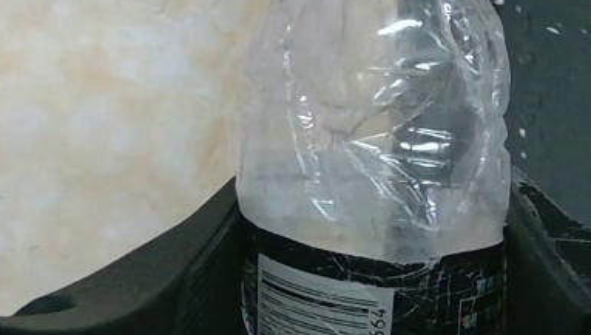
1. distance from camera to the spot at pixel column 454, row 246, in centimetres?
10.1 cm
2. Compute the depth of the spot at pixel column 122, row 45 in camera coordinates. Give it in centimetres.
26.1 cm
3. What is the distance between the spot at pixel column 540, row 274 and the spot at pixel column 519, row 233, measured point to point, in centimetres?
1.4 cm
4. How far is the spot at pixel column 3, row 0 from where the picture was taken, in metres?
0.267 m
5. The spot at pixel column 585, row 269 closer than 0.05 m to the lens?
no
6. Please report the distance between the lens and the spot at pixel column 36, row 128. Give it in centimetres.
25.2 cm
